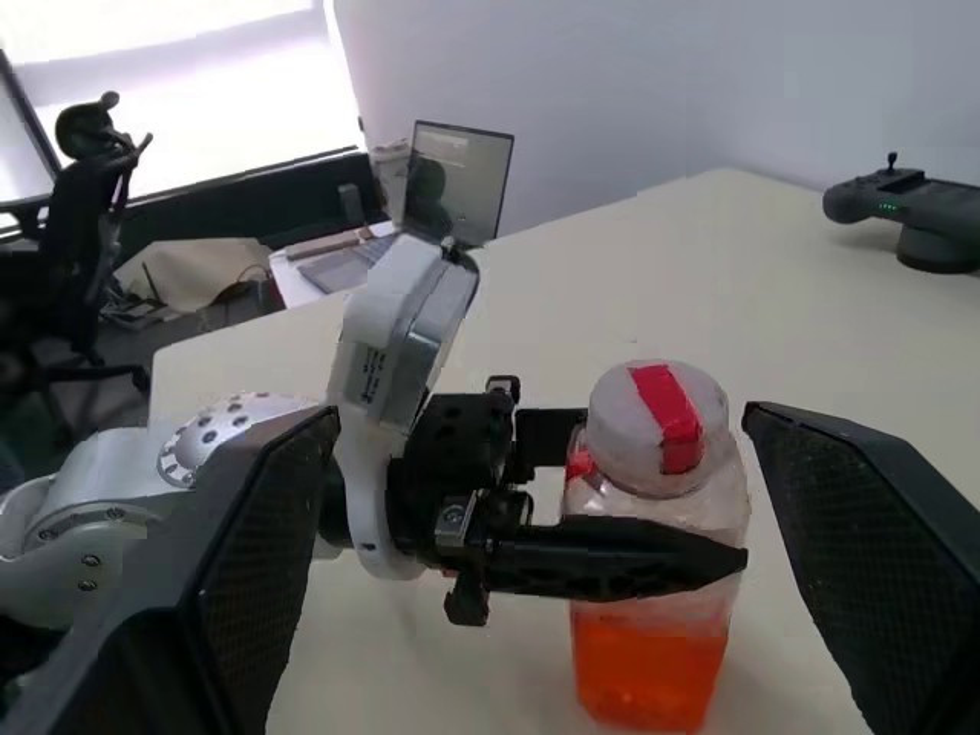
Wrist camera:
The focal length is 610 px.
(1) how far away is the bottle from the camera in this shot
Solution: Close to 15.3 centimetres.
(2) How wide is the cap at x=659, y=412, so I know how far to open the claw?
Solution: It's about 3.5 centimetres across.
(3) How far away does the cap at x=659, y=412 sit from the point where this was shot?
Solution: It's roughly 15.8 centimetres from the lens.
